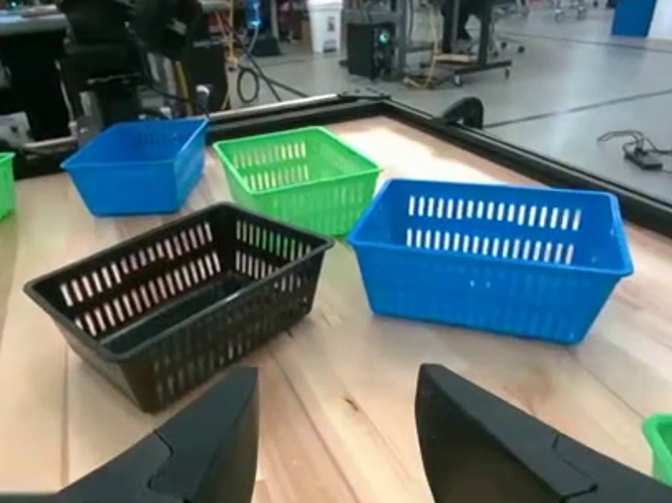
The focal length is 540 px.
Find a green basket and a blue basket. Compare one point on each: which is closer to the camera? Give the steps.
Green basket: at (309, 160), depth ≈ 55.3 cm
Blue basket: at (445, 234), depth ≈ 40.9 cm
Comparison: 40.9 < 55.3
Closer to the camera: blue basket
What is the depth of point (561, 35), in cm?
450.6
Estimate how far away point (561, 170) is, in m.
0.515
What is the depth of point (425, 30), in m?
3.924
